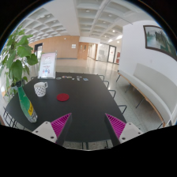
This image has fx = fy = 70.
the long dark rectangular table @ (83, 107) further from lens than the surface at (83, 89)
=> nope
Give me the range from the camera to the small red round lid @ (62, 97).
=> 45.3 centimeters
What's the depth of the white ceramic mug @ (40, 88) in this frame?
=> 38.7 centimeters
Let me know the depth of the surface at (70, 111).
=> 35.4 centimeters
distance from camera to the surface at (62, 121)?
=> 11.0 centimeters
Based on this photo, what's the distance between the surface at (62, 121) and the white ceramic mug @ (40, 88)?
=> 39.5 centimeters
